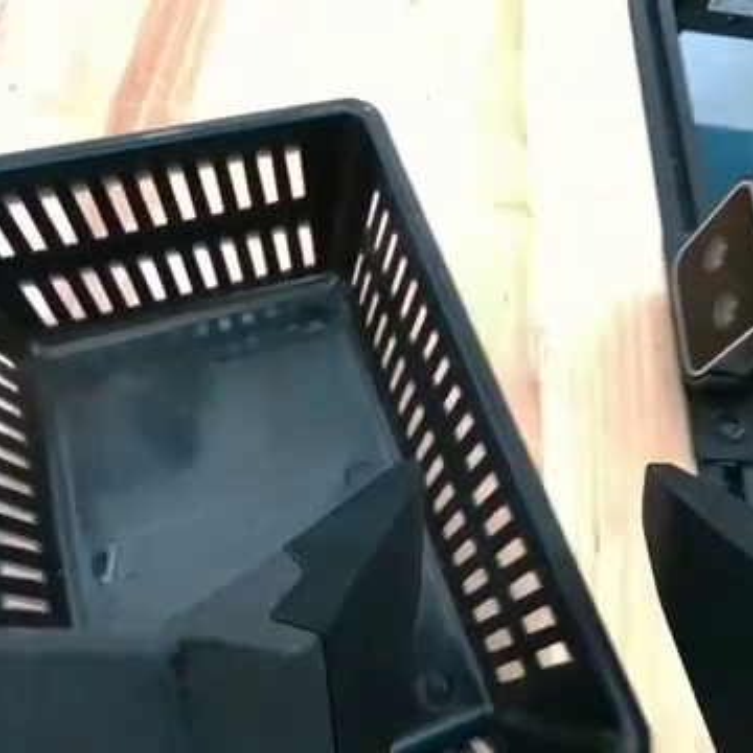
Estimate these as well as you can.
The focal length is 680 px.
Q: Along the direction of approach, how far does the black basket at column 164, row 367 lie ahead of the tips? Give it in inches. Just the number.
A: 3.1
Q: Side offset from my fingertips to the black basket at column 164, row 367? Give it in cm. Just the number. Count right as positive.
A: -9.4
